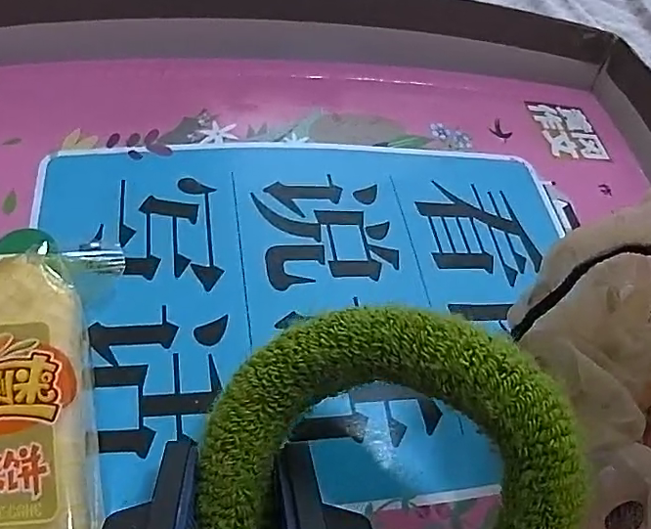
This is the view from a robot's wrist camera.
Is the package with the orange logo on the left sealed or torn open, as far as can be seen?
It appears sealed.
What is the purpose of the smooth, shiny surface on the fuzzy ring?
The ring's surface is textured and fluffy, not smooth.
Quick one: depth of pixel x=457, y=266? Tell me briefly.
17 centimetres, roughly.
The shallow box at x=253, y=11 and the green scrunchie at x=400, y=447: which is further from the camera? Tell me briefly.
The shallow box, by depth.
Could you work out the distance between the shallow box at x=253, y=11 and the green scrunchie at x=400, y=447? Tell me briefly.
Roughly 16 centimetres in a straight line.
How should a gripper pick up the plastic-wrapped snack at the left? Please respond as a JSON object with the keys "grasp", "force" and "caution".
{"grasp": "close the jaws across the sides of the package", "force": "gentle", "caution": "avoid crushing the soft contents or tearing the wrapper"}
